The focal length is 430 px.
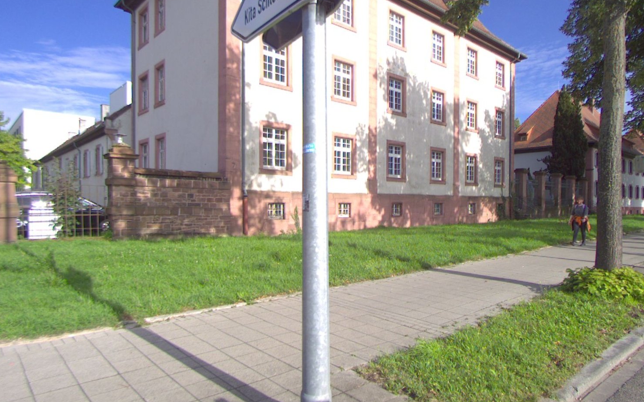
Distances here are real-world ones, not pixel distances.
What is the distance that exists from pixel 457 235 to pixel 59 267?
10.9 m

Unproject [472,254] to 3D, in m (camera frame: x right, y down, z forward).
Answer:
(3.71, 1.26, 10.50)

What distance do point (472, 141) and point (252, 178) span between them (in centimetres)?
1629

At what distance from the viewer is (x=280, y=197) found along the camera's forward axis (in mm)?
17220

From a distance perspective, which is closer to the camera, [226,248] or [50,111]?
[226,248]

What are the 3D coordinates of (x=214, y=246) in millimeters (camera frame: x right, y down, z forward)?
(-2550, 1044, 10352)

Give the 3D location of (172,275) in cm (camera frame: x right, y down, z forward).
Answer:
(-250, 121, 728)

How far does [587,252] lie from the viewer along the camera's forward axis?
38.6 ft

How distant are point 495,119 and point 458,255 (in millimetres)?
21664

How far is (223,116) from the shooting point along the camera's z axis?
1581 cm

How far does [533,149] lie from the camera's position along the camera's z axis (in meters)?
46.7

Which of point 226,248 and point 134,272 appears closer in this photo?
point 134,272

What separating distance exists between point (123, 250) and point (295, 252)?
3717 millimetres

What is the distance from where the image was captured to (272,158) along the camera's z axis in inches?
679

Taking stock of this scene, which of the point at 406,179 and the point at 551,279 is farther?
the point at 406,179

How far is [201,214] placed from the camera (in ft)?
48.6

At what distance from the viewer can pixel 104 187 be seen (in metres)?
13.2

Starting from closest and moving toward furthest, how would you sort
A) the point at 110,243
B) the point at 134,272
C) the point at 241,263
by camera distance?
the point at 134,272
the point at 241,263
the point at 110,243

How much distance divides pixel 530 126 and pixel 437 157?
2977cm

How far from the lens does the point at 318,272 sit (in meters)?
7.73

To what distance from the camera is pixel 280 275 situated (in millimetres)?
7426

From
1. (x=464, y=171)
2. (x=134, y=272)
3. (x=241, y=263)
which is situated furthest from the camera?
(x=464, y=171)

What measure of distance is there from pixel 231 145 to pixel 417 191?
1126 cm
